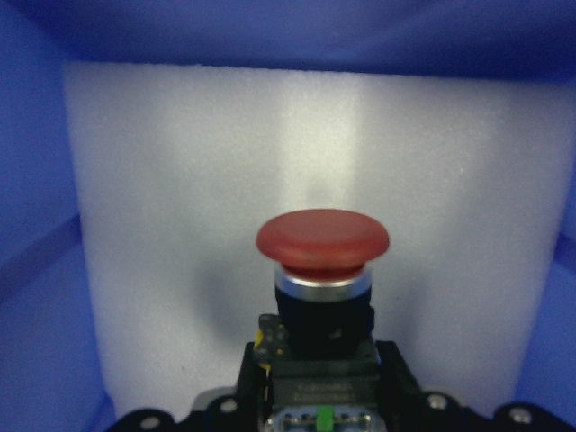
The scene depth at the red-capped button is 12.6 cm.
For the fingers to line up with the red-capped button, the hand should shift 0.3 cm left.
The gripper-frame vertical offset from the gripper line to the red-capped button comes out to 5.3 cm up.
